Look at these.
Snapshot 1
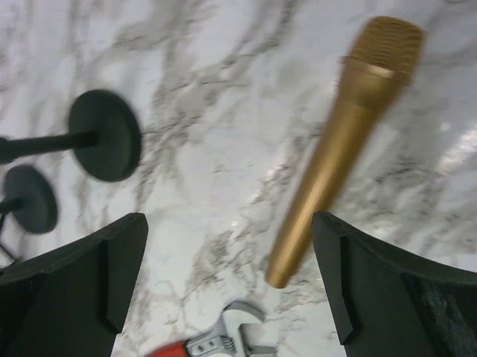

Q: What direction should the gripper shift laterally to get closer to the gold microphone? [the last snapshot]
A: right
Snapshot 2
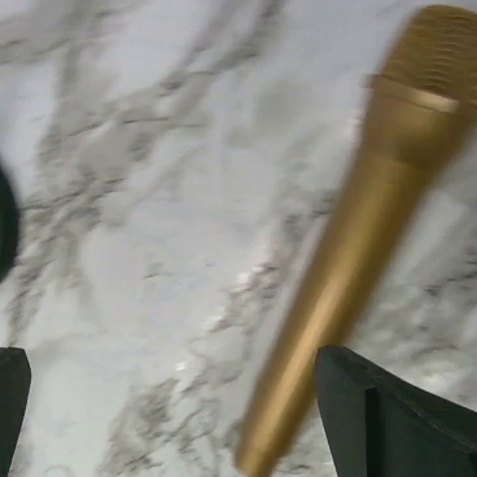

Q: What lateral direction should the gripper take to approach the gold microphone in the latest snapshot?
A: right
